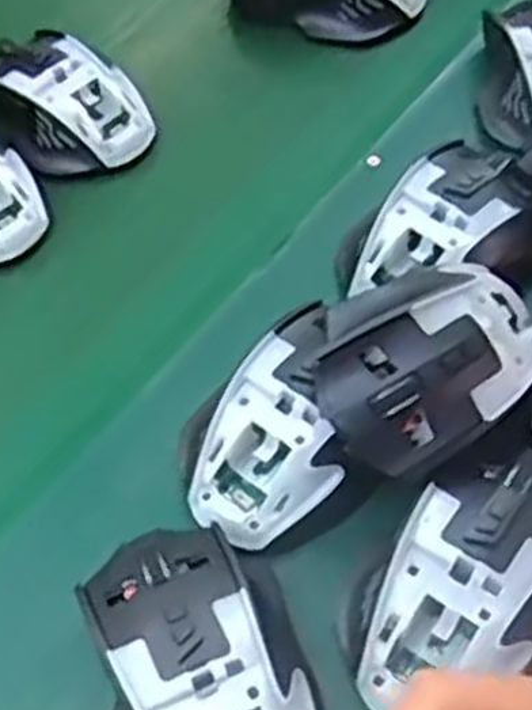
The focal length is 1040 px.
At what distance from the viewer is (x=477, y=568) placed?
0.367 m

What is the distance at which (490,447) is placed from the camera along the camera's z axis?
0.417 meters

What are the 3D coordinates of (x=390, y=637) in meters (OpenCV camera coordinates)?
(0.044, 0.099, 0.368)

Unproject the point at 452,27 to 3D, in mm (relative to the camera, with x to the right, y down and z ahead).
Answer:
(116, -203, 638)

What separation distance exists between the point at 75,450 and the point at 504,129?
0.270m

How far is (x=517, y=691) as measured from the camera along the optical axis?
0.758ft

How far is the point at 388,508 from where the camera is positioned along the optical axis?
0.401 metres

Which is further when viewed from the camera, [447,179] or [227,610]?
[447,179]

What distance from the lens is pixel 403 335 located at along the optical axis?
0.393 m

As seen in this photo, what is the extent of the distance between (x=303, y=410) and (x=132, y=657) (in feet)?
0.376

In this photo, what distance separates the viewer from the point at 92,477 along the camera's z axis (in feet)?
1.475

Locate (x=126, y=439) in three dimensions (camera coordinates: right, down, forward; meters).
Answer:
(-0.062, 0.037, 0.459)

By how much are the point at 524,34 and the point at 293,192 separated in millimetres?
143

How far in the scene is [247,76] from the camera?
1.991 feet

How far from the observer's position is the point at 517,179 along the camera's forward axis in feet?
1.591

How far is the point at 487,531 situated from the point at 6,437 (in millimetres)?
218

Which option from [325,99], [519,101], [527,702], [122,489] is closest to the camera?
[527,702]

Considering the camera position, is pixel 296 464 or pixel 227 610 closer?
pixel 227 610

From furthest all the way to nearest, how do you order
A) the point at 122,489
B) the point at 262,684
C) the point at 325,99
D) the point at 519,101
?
the point at 325,99 > the point at 519,101 > the point at 122,489 > the point at 262,684

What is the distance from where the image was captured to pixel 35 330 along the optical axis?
493 millimetres

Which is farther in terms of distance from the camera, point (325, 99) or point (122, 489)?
point (325, 99)

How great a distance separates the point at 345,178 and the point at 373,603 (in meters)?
0.237

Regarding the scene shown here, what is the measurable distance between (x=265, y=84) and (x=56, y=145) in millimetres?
135
